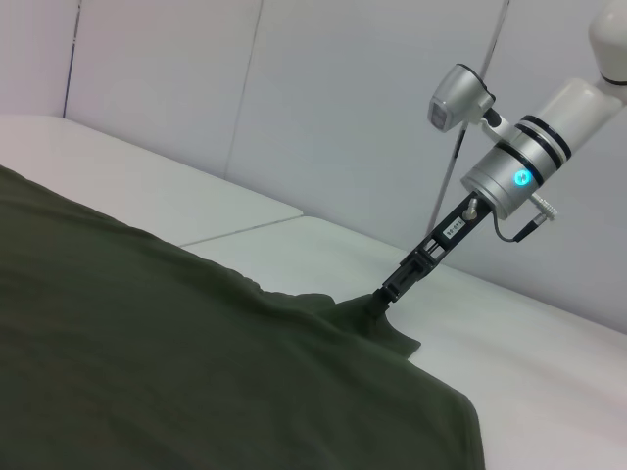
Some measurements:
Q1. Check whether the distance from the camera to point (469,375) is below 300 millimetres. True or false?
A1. False.

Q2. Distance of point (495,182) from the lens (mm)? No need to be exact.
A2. About 538 millimetres.

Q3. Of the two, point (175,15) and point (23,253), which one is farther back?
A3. Point (175,15).

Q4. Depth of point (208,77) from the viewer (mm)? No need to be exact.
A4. About 1013 millimetres.

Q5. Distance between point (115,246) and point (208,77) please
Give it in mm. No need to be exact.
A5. About 482 millimetres.

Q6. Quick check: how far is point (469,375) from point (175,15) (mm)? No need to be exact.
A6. About 782 millimetres.

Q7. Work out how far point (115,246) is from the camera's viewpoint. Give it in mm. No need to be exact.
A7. About 621 millimetres.

